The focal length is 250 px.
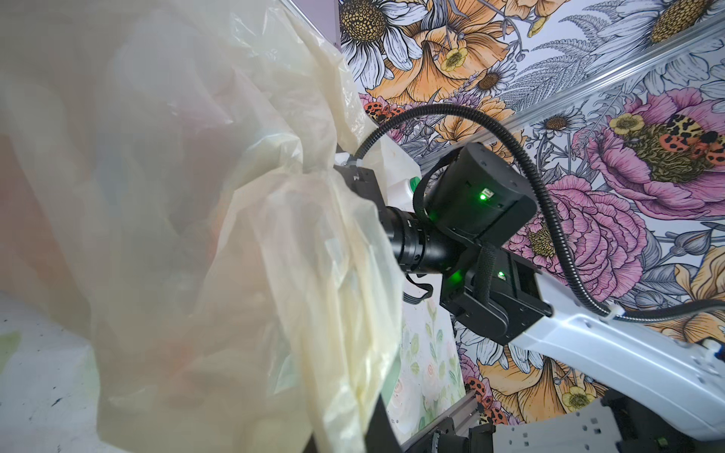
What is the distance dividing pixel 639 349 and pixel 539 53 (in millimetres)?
701

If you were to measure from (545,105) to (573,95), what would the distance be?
6.8 centimetres

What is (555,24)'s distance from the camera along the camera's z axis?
593mm

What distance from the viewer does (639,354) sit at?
0.733 ft

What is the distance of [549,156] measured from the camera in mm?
777

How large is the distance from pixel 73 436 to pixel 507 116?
1.075 m

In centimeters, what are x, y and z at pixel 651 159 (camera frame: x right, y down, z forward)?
(74.8, -13.8, 63.7)

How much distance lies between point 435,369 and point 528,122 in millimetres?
771

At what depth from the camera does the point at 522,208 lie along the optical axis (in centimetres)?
19.1

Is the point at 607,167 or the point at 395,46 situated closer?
the point at 395,46

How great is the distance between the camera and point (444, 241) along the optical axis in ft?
0.777

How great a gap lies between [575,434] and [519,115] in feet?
2.680

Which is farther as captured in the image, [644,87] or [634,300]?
[644,87]

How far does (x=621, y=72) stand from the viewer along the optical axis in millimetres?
698

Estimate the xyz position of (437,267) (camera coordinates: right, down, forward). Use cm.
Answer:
(8.1, 4.4, 24.3)

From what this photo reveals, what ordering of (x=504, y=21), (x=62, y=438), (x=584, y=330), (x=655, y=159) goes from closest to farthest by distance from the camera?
(x=62, y=438) < (x=584, y=330) < (x=504, y=21) < (x=655, y=159)

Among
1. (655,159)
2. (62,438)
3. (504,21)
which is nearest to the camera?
(62,438)

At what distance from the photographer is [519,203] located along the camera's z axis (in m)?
0.189

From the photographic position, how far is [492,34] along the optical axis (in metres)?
0.601

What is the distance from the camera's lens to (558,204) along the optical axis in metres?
0.736

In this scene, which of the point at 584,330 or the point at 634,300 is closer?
the point at 584,330

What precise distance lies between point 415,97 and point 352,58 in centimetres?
22.4

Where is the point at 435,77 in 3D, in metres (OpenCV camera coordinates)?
(0.224, -0.357, 0.688)
